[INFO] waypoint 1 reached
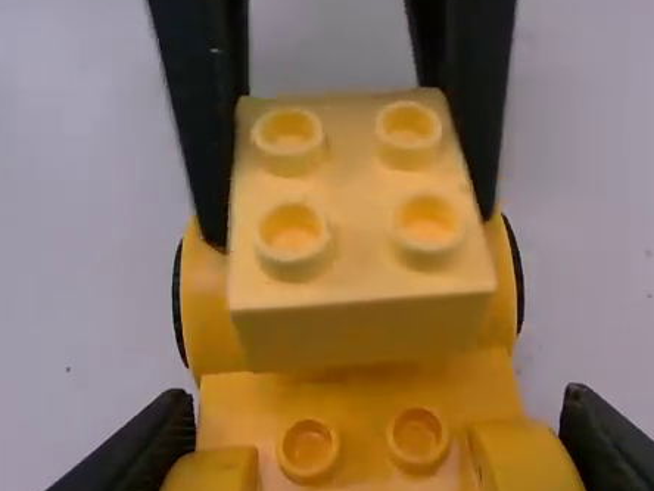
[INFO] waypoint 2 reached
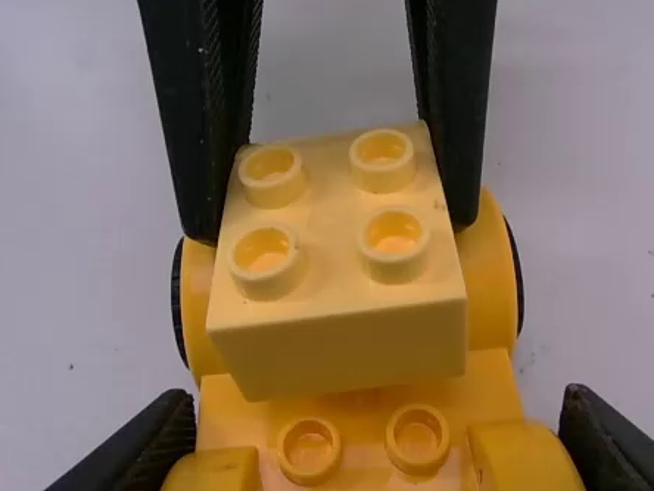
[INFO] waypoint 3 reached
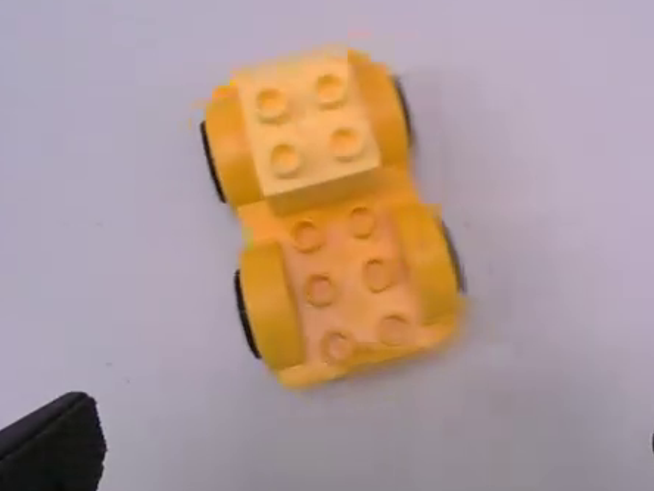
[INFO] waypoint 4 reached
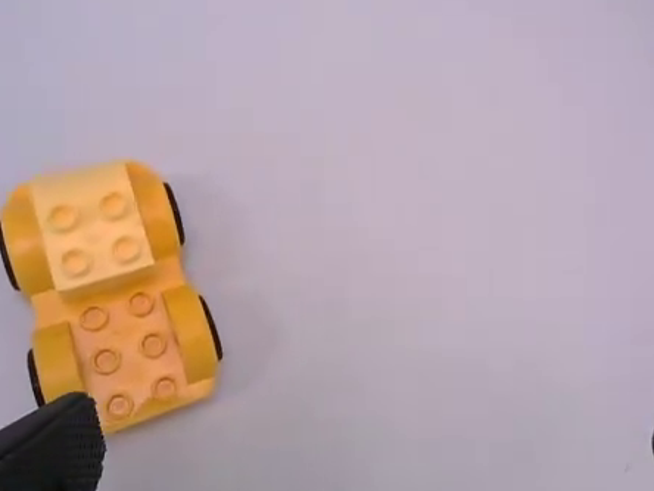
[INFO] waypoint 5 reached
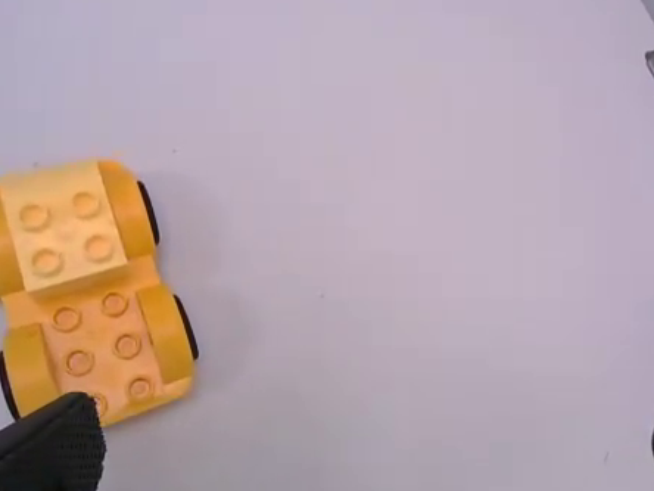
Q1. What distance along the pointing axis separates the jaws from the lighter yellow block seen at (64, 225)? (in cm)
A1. 9.9

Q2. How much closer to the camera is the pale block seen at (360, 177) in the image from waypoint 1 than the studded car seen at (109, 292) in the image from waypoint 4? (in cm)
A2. 12.3

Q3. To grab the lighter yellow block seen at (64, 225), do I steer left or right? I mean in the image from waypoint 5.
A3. left

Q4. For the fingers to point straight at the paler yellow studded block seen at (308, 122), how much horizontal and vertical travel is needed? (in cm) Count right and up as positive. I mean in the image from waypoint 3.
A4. (-1.8, +2.7)

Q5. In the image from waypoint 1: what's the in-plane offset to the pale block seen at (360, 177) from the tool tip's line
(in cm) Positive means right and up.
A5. (-0.3, +4.1)

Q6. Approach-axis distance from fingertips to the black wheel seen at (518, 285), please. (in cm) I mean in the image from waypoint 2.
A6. 1.8

